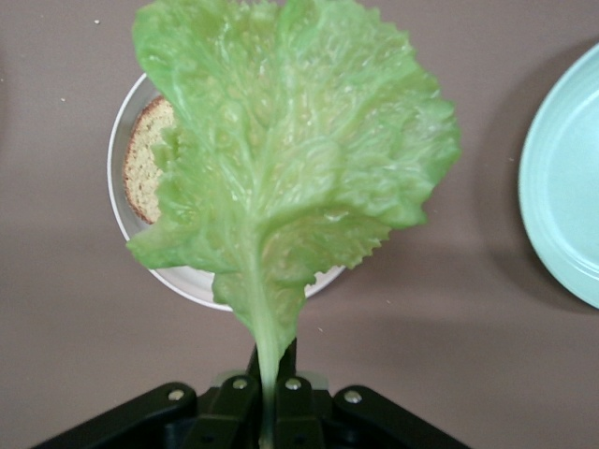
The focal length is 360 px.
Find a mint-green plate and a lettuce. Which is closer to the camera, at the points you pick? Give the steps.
Mint-green plate: at (558, 187), depth ≈ 25.4 cm
Lettuce: at (311, 144), depth ≈ 11.6 cm
Depths: 11.6 < 25.4
Closer: lettuce
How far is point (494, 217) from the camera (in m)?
0.267
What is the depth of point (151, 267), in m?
0.131
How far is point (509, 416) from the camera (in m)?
0.290
